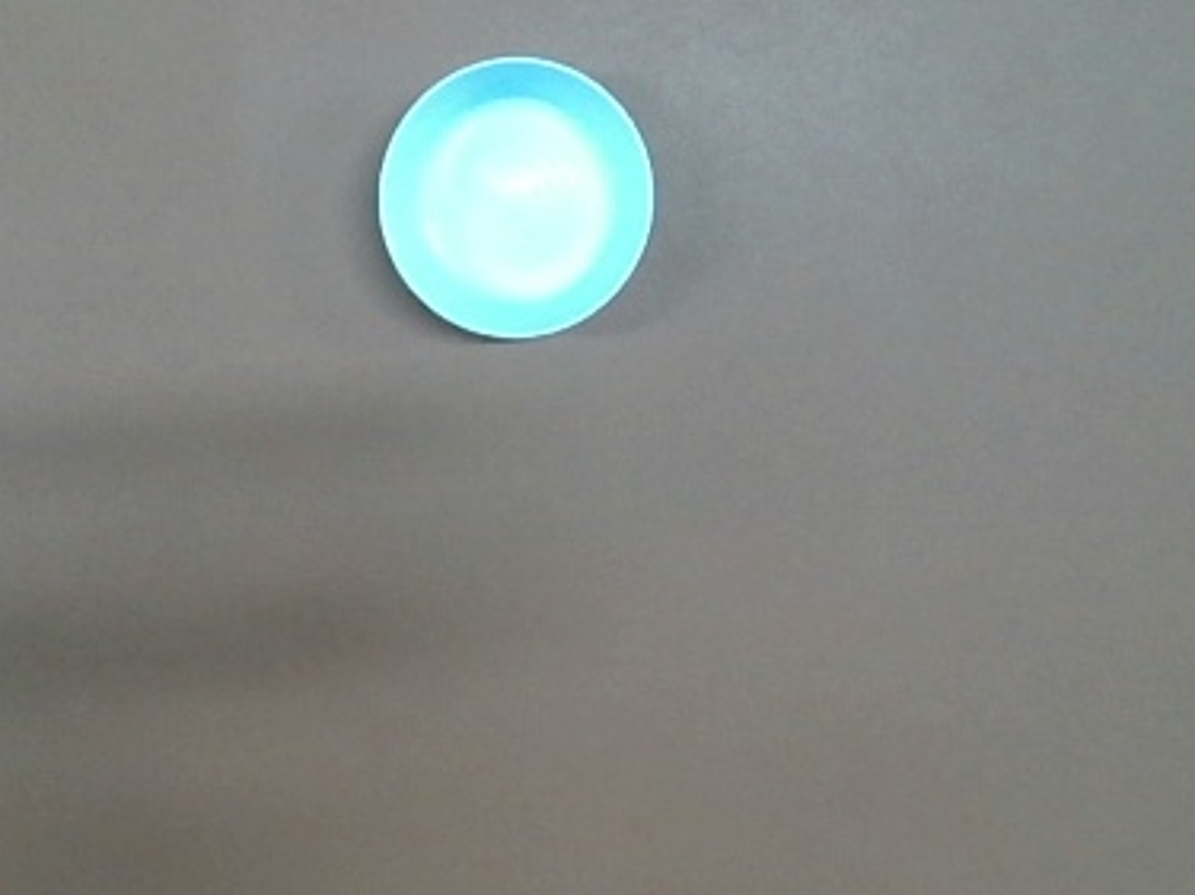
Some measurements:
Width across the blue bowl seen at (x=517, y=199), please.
Approximately 0.125 m
